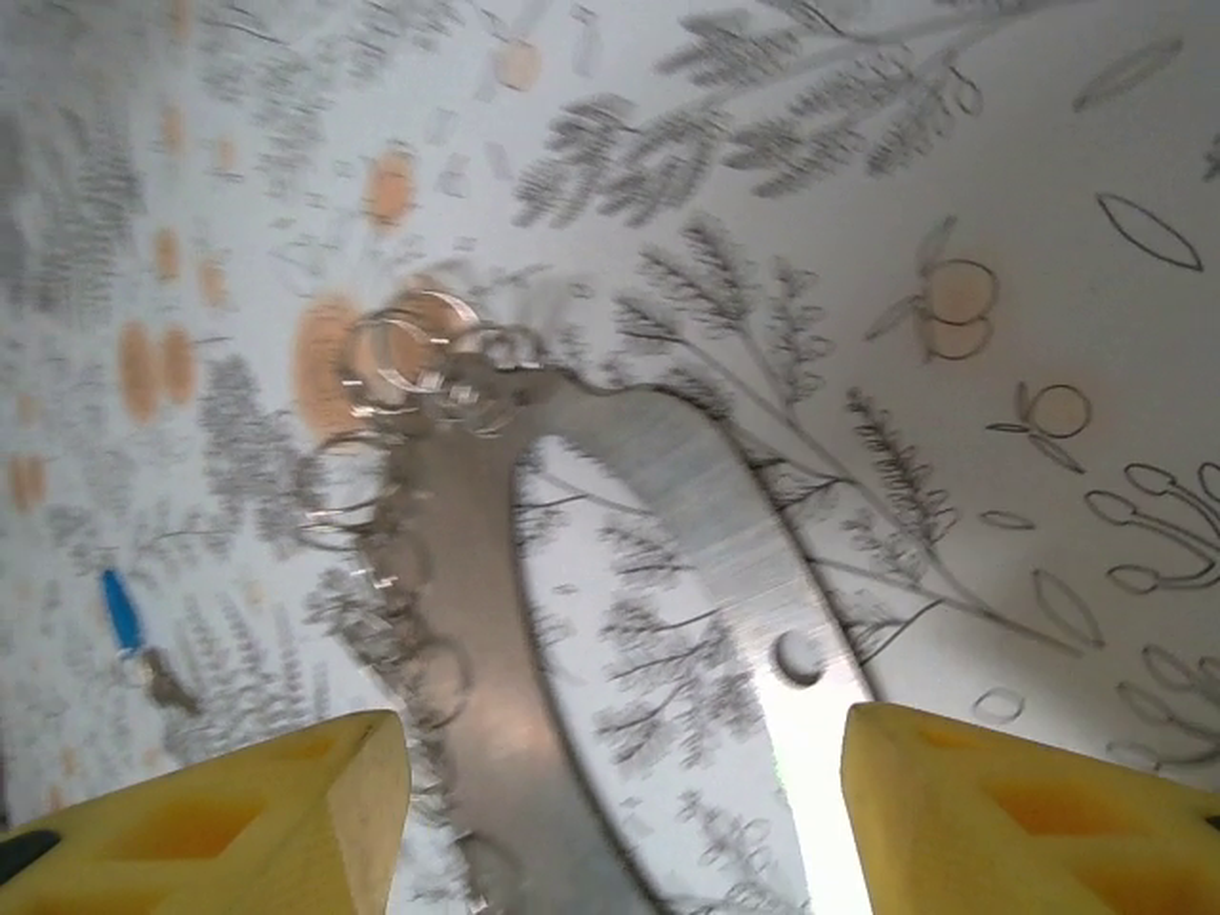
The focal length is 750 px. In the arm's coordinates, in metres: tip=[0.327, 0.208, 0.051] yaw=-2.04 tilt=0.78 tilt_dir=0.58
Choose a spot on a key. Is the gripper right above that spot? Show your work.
Key: pixel (119, 610)
Spot straight below the gripper: (780, 653)
Offset right in the image ≈ -0.327 m
Offset up in the image ≈ -0.049 m, after correcting for the viewing angle (in raw pixels, the point is above the landing spot)
Image right, in the arm's axes = (cos(yaw), sin(yaw)) = (cos(-2.04), sin(-2.04)) = (-0.452, -0.892)
Image up, in the arm's axes = (-sin(yaw), cos(yaw)) = (0.892, -0.452)
Move = offset right × image right + offset up × image up = -0.327 × (-0.452, -0.892) + (-0.049) × (0.892, -0.452) = (0.104, 0.314) m
Target = tip + move = (0.327, 0.208) + (0.104, 0.314) = (0.431, 0.522) m
Length of the move = √(0.104² + 0.314²) = 0.331 m
Lined up (within 0.02 m)? 0.331 ≥ 0.02, so no
